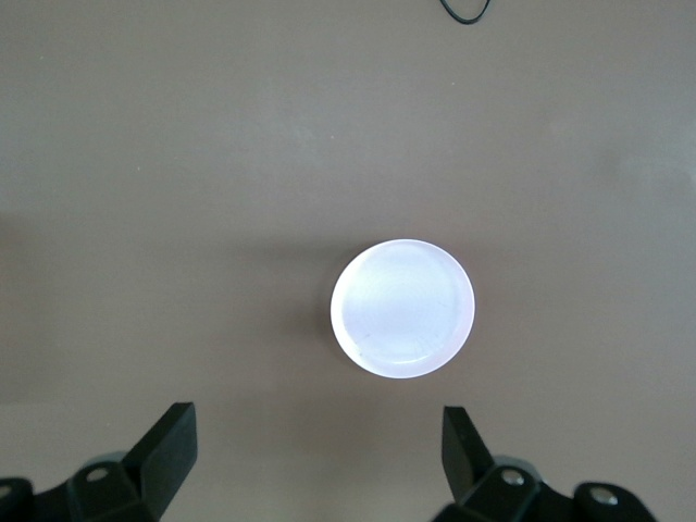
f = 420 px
whats the distance gripper tips -> the plate @ x=402, y=299
=> Roughly 39.7 centimetres.
